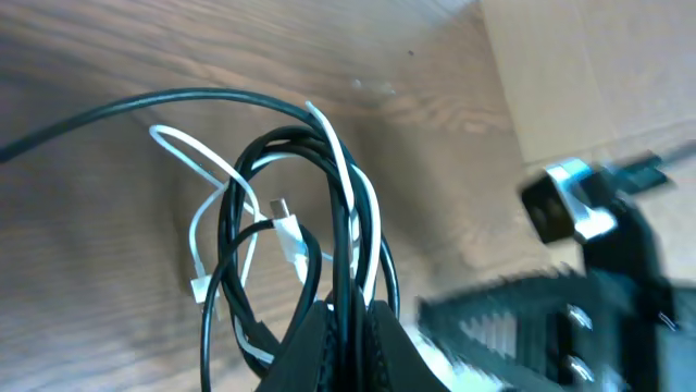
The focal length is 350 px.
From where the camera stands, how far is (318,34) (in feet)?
1.23

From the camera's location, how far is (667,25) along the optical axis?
24.45 inches

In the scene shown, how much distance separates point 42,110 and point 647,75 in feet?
2.84

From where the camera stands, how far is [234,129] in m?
0.28

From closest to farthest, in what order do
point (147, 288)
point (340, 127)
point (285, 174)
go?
point (147, 288) → point (285, 174) → point (340, 127)

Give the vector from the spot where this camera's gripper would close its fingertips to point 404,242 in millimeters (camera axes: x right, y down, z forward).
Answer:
(62, 19, 311)

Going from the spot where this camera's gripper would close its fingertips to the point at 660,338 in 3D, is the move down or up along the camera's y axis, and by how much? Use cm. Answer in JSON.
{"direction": "down", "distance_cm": 2.4}

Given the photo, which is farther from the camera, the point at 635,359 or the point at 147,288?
the point at 147,288

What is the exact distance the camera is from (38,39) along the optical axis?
0.646 ft

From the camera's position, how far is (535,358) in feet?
0.51

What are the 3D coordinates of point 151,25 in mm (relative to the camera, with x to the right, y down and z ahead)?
(-140, -120, 246)

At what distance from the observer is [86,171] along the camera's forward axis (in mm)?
200

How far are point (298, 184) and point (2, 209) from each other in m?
0.19

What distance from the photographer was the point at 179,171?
238mm

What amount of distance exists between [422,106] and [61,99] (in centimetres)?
41.7

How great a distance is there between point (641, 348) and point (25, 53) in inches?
13.25

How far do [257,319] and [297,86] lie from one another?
0.21 m

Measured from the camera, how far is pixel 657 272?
0.17m

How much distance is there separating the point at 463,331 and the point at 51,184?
0.734 ft

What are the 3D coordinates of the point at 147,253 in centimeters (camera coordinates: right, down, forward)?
(-12.4, 3.4, 21.3)

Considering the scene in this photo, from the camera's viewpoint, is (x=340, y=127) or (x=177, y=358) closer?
(x=177, y=358)

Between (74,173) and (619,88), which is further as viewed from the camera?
(619,88)

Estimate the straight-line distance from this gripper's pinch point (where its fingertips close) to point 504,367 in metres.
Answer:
0.10

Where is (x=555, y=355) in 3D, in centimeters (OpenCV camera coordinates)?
(9.0, 7.0, 15.3)

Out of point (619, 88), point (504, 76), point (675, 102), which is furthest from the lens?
point (504, 76)

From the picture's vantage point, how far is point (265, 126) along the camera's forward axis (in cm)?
29.9

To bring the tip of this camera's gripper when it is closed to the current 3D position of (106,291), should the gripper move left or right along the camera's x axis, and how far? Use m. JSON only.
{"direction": "left", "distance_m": 0.135}
